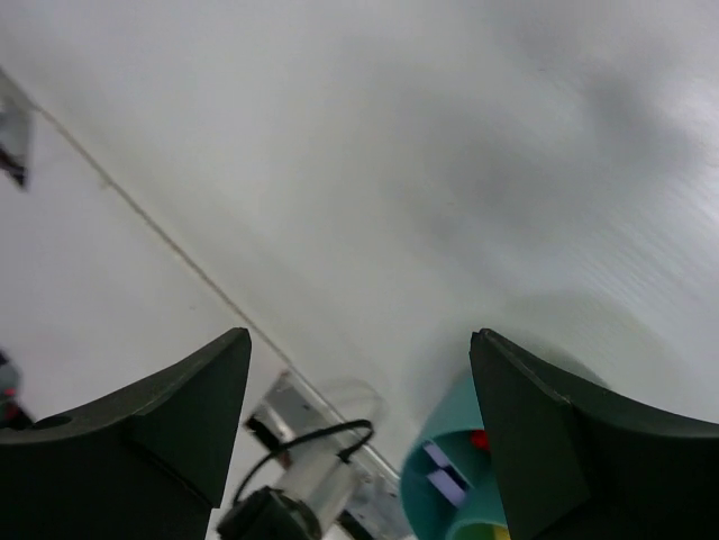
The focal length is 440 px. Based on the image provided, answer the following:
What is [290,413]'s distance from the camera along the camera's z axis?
1.421 ft

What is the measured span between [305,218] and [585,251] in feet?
0.714

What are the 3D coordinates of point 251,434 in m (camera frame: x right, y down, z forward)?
(-0.136, 0.185, 0.512)

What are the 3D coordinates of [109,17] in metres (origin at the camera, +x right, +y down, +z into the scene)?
(-0.237, -0.237, 0.401)

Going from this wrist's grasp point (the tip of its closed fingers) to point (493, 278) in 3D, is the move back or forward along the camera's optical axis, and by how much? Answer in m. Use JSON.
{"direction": "forward", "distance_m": 0.169}

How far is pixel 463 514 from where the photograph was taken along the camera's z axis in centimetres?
25.7

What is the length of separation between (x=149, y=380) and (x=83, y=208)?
1.688ft

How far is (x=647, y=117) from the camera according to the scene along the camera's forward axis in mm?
244

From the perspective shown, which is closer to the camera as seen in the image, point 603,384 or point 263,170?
point 603,384

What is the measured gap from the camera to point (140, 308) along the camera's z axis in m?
0.528

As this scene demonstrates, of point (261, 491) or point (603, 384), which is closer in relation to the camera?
point (603, 384)

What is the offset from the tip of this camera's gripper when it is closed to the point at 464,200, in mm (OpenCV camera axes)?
(70, -74, 159)

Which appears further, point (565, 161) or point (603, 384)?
point (603, 384)

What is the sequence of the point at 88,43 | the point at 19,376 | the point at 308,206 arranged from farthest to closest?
the point at 19,376 → the point at 88,43 → the point at 308,206

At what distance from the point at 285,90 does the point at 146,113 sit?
0.168 metres

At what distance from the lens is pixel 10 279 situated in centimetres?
66.6

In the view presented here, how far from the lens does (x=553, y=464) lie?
0.281 feet

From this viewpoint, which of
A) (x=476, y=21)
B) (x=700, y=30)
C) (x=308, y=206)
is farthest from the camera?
(x=308, y=206)

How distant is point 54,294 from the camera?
2.025 ft

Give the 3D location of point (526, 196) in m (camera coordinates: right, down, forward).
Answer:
(0.104, -0.052, 0.288)

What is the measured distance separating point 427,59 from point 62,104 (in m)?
0.418

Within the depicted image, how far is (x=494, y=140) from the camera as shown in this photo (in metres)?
0.285

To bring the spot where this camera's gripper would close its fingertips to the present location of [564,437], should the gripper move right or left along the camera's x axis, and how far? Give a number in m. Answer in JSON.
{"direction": "right", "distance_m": 0.039}

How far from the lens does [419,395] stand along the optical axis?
0.385 metres

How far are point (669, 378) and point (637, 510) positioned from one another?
276 millimetres

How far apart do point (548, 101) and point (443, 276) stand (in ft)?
0.449

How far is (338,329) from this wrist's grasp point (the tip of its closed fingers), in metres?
0.255
